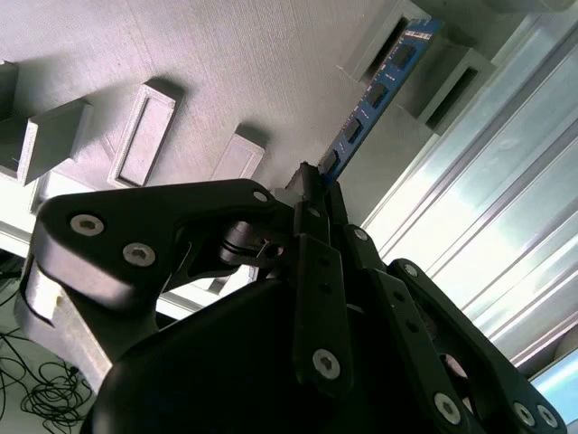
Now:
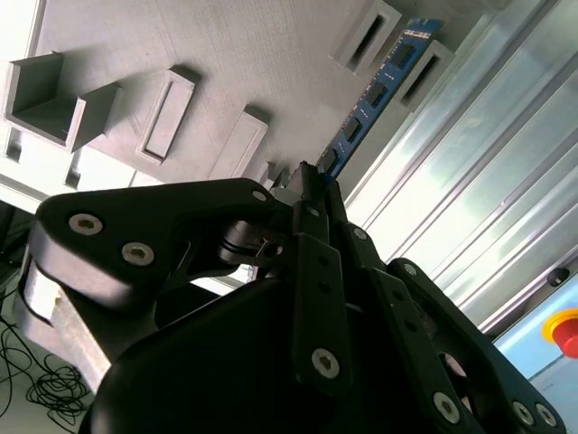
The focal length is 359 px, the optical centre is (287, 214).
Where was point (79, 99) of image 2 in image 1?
[32, 121]
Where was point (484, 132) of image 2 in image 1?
[519, 154]
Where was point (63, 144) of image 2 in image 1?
[14, 175]
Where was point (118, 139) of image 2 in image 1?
[89, 164]
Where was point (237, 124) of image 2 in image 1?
[229, 147]
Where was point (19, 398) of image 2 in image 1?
[13, 408]
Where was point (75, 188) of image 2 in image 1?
hidden
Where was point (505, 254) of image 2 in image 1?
[536, 289]
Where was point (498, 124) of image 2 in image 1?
[536, 145]
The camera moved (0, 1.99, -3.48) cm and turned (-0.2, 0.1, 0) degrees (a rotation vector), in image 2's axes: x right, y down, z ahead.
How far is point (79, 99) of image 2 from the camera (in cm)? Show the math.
Same point in image 1: (32, 121)
Lens distortion: small
With the camera's turn undone = (32, 121) rotated by (0.2, -0.1, 0) degrees = (31, 120)
Shift in x = 31 - 79 = -48 px
Pixels from centre = 31 - 287 = -256 px
Depth = (focal length * move right - pixels from centre * move ahead) / shift = (359 * 0 - (-256) * (-3.48)) / (-48) = (0 - 890.88) / (-48) = -890.88 / (-48) = 18.6 cm
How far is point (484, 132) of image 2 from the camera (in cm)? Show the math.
Same point in image 1: (519, 154)
Lens distortion: small
With the camera's turn undone = (519, 154) rotated by (0.2, -0.1, 0) degrees = (518, 153)
Shift in x = 518 - 484 = 34 px
Pixels from centre = 518 - 287 = 231 px
Depth = (focal length * move right - pixels from centre * move ahead) / shift = (359 * 0 - 231 * (-3.48)) / 34 = (0 - (-803.88)) / 34 = 803.88 / 34 = 23.6 cm
